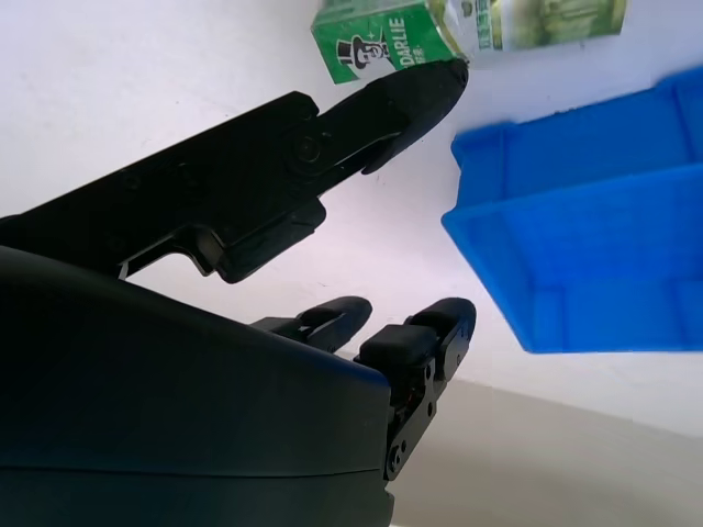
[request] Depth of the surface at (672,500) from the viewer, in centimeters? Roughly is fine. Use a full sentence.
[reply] In this image, the depth of the surface at (672,500) is roughly 70 centimeters.
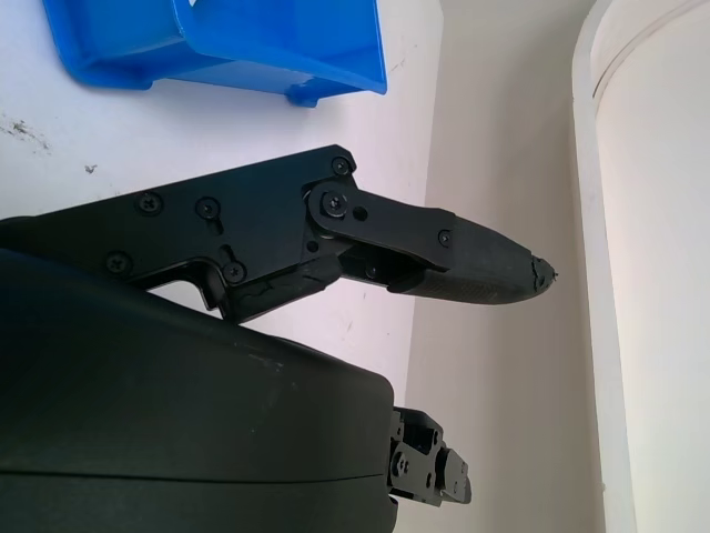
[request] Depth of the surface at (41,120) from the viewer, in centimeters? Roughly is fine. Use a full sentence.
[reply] In this image, the depth of the surface at (41,120) is roughly 17 centimeters.
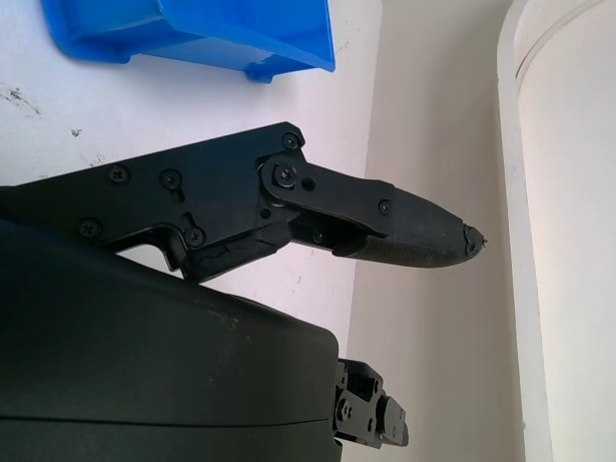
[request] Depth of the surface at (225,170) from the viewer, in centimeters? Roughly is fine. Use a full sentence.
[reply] In this image, the depth of the surface at (225,170) is roughly 8 centimeters.
